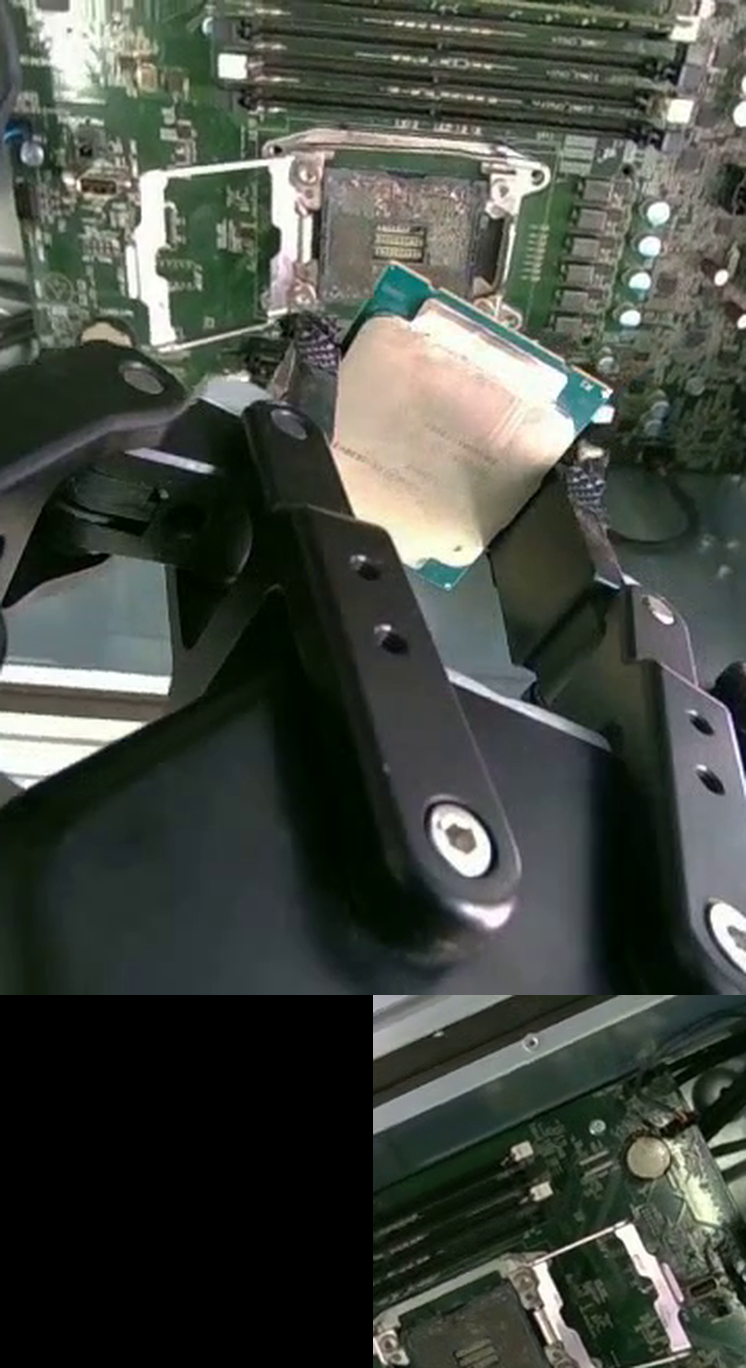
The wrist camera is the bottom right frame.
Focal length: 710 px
Which has the lower depth value, the spot at pixel (407,1139) or the spot at pixel (530,1324)?
the spot at pixel (407,1139)
Which has the lower depth value, the spot at pixel (599,1008) or the cpu cover near (622,1292)?
the spot at pixel (599,1008)
Which has the lower depth value, the spot at pixel (695,1267) or the spot at pixel (391,1097)?
the spot at pixel (391,1097)
Guess how far the spot at pixel (441,1192) is from the lens. (Unit: cm)
about 33 cm
